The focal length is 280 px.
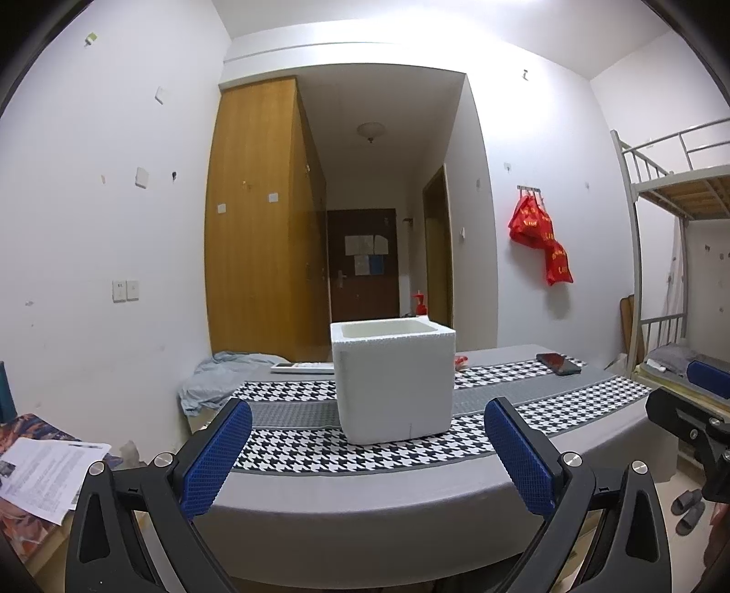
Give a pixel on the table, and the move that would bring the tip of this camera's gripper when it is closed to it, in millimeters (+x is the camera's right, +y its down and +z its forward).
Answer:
[365,497], offset (-1, 170, 142)

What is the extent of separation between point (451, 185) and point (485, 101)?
33.69 inches

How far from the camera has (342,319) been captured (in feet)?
13.867

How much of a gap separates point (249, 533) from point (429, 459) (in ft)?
0.832

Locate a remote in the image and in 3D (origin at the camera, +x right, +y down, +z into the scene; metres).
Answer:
[304,367], at (-0.168, 0.135, 0.731)

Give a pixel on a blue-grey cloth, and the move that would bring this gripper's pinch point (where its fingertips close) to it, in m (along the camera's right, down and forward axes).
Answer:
[215,379], offset (-0.809, 0.295, 1.190)

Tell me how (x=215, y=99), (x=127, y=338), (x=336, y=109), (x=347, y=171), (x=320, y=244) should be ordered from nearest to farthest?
(x=127, y=338) < (x=215, y=99) < (x=336, y=109) < (x=320, y=244) < (x=347, y=171)

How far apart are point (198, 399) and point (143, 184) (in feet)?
3.575

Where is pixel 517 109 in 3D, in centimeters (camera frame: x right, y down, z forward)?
(111.8, -154.1, 143.0)

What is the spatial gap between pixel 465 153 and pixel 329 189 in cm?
265.7

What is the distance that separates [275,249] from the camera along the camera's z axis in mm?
1606

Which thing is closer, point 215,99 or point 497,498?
point 497,498

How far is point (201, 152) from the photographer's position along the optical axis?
1.366 m

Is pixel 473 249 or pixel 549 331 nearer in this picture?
pixel 549 331

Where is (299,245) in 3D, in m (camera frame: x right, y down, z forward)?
(-0.491, -0.527, 1.965)

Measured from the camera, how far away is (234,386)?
1252 mm

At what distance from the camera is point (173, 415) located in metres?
1.130

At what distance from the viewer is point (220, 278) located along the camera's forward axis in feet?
5.282

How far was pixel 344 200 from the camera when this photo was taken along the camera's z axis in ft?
13.171

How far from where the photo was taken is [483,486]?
266mm

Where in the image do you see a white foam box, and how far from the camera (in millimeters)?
[393,381], 377 millimeters
